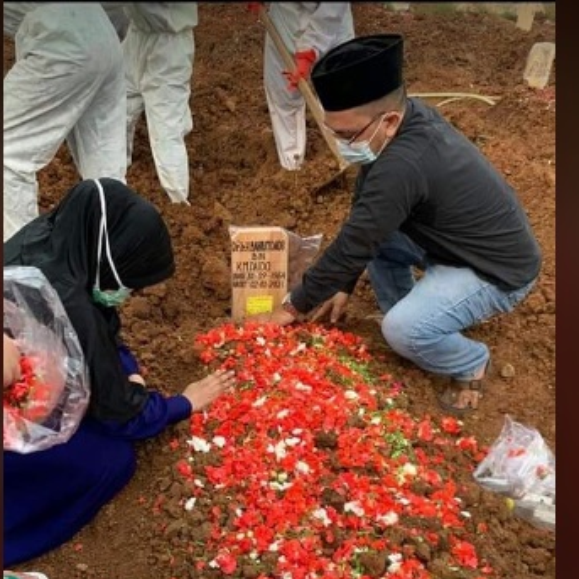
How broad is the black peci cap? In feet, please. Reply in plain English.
The black peci cap is approximately 0.5 feet in width.
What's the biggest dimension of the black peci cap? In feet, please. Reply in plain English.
In real life, the black peci cap is about 0.8 feet long.
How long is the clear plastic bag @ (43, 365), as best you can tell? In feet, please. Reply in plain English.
The length of the clear plastic bag @ (43, 365) is about 1.3 feet.
